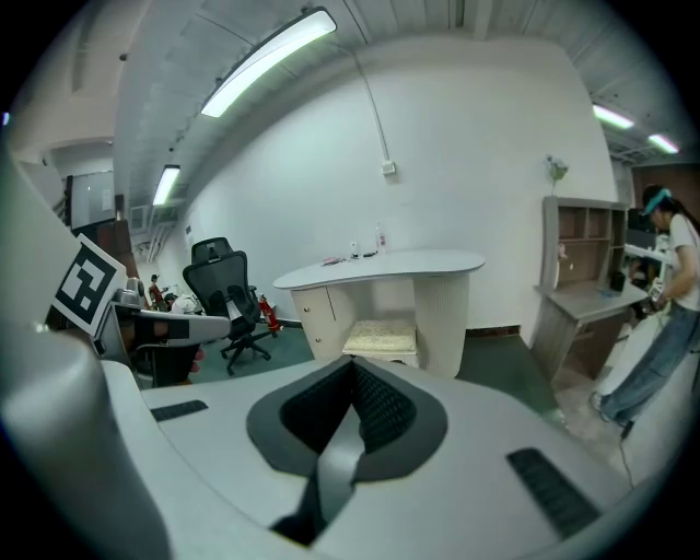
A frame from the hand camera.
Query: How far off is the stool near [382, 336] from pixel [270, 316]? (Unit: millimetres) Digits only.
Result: 1548
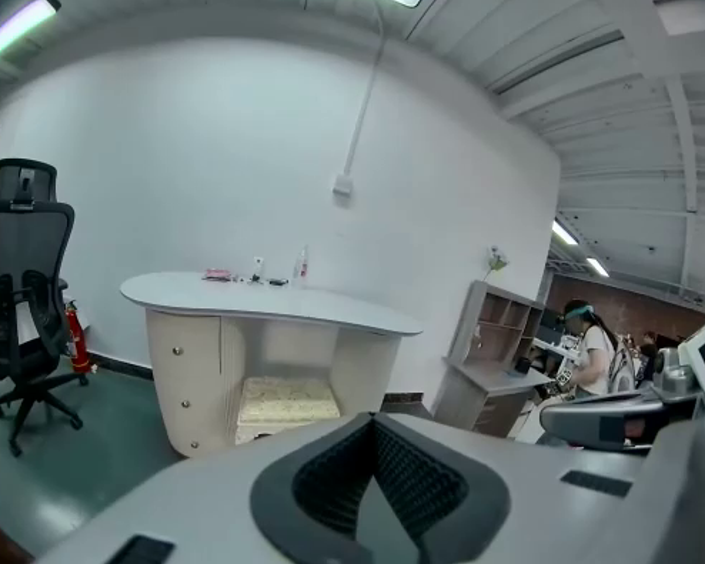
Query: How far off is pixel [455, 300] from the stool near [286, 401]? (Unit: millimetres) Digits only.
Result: 1221
